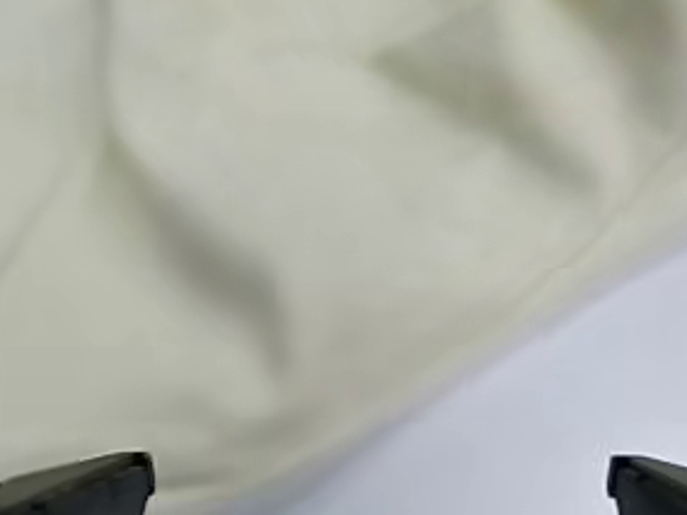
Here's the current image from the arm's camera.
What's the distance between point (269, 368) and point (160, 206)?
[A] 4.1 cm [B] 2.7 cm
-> [A] 4.1 cm
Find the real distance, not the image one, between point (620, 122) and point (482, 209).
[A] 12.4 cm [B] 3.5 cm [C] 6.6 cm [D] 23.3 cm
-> [B] 3.5 cm
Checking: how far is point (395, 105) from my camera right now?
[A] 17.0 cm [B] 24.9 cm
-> [A] 17.0 cm
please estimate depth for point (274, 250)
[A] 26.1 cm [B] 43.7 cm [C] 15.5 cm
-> [C] 15.5 cm
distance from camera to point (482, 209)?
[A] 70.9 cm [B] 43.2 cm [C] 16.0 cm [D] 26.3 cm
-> [C] 16.0 cm
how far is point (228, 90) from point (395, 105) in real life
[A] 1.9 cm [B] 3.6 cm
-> [B] 3.6 cm
